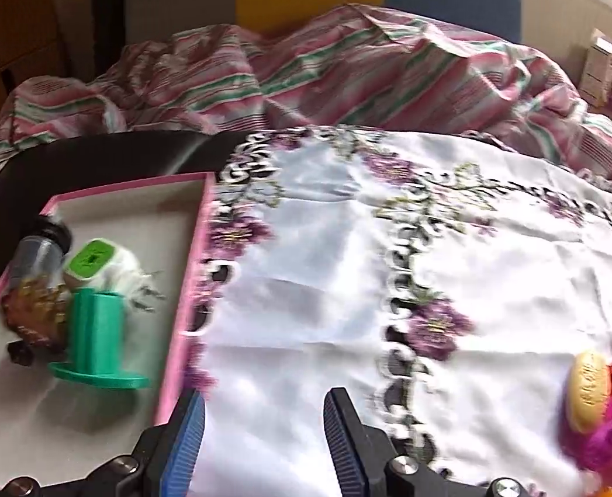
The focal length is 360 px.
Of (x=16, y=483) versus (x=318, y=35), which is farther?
(x=318, y=35)

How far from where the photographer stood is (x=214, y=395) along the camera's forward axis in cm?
20.5

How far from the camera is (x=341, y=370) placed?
0.23m

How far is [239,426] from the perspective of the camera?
0.19m

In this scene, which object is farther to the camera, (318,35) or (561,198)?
(318,35)

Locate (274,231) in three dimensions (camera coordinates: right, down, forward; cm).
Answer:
(-2.8, -1.5, 31.9)

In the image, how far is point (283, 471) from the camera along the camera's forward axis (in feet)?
0.57

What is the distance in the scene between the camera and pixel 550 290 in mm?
282

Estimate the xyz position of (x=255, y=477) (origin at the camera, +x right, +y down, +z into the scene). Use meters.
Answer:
(-0.025, 0.126, 0.169)

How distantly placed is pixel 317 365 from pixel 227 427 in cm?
7.1

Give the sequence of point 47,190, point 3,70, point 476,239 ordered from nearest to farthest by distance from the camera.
point 476,239, point 47,190, point 3,70

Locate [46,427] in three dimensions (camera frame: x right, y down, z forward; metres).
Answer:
(-0.176, 0.118, 0.174)

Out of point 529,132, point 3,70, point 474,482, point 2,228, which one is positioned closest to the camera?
point 474,482

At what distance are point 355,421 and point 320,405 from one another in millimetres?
124

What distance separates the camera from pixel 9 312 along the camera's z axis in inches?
7.01

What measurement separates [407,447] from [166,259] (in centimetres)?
23.6

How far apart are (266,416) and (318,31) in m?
0.73

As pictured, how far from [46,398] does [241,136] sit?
38.3 cm

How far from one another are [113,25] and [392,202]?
1.13 metres

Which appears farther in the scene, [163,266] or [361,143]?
[361,143]

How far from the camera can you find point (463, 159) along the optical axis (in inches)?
16.58

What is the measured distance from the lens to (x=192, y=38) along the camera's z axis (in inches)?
29.34

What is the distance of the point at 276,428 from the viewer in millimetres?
193
